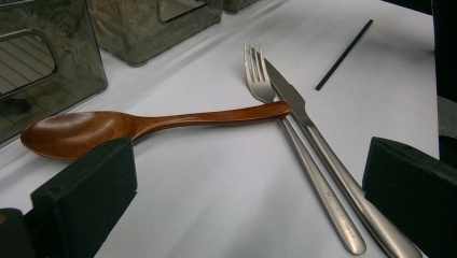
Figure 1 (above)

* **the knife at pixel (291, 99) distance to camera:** 215 millimetres
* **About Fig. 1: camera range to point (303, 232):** 140 millimetres
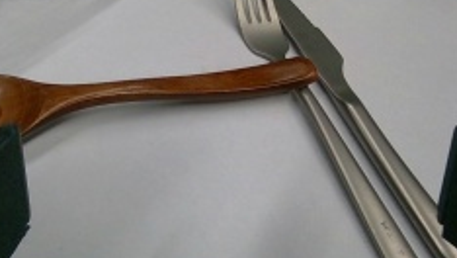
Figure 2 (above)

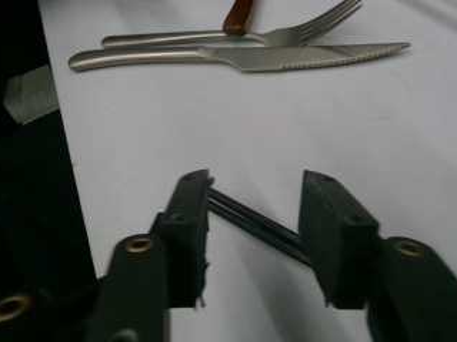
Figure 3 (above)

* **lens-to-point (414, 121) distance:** 154 millimetres
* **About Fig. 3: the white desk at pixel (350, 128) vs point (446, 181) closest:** Point (446, 181)
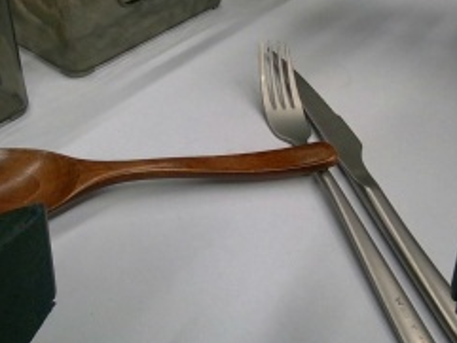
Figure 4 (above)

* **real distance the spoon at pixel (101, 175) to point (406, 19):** 311 millimetres
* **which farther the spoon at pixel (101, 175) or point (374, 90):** Point (374, 90)
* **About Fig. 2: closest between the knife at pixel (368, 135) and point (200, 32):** The knife at pixel (368, 135)
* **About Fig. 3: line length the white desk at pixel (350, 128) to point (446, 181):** 48 millimetres
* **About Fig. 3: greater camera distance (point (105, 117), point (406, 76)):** Point (105, 117)
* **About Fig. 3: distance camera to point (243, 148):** 166 millimetres
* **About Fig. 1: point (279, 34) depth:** 306 millimetres
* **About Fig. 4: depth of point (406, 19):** 362 millimetres
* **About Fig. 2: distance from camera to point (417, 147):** 196 millimetres
